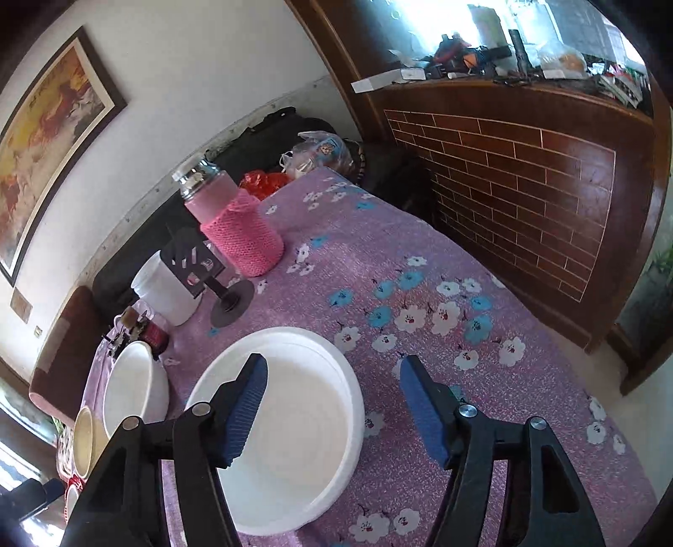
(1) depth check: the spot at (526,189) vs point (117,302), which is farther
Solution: point (117,302)
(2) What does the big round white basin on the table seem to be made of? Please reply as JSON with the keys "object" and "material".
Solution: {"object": "white basin", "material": "plastic"}
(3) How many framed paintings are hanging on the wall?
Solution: There is one framed painting on the wall.
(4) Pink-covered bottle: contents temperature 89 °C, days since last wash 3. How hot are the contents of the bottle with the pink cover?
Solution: The contents of the pink-covered bottle are at 89 °C.
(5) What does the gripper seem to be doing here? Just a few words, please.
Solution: Reaching toward a white basin
